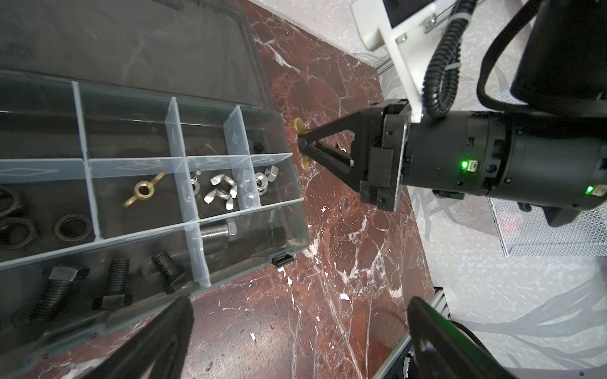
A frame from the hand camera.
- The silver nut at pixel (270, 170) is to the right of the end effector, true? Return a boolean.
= False
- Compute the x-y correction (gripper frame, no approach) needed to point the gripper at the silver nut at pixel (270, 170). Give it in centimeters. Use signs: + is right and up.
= -4.4, -3.5
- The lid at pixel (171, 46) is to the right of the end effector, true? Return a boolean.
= False
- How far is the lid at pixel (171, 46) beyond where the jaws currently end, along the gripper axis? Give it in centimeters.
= 28.2
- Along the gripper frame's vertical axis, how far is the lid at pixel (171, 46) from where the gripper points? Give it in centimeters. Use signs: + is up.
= 12.0
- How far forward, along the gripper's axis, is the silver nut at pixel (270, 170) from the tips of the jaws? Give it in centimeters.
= 24.1
